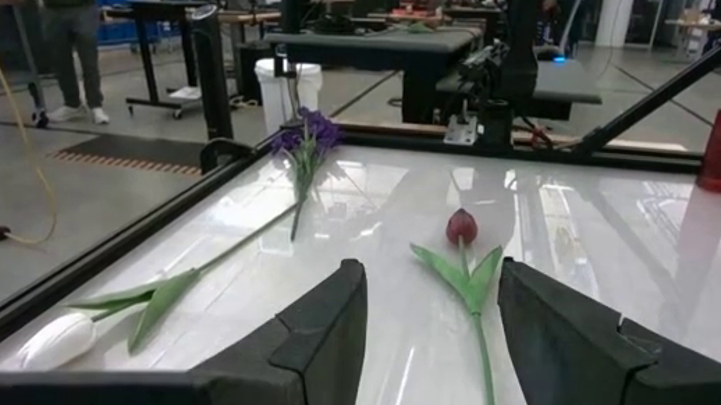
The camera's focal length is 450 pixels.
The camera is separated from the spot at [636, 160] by 26.8 inches.
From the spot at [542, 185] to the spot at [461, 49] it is 22.5 inches.
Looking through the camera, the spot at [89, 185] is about 110.7 inches away.
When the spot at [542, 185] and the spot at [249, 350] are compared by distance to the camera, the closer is the spot at [249, 350].
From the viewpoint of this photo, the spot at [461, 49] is 42.5 inches away.
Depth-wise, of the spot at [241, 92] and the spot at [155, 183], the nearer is the spot at [155, 183].
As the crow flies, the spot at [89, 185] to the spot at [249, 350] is 125.2 inches.
